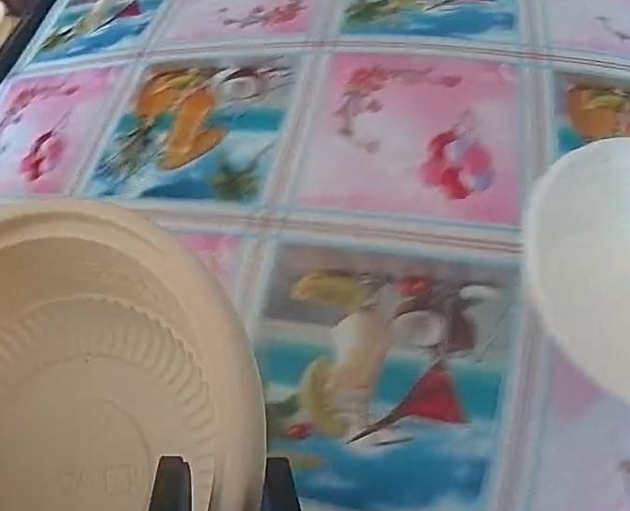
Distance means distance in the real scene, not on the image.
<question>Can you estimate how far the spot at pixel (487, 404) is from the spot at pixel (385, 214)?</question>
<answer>Approximately 11.1cm</answer>
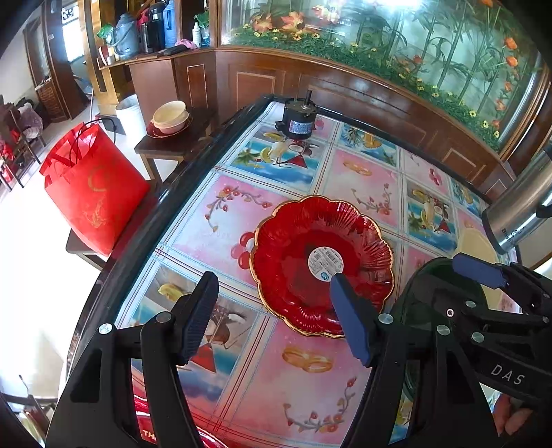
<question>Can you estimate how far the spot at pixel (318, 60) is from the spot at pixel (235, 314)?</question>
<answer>Approximately 106.8cm</answer>
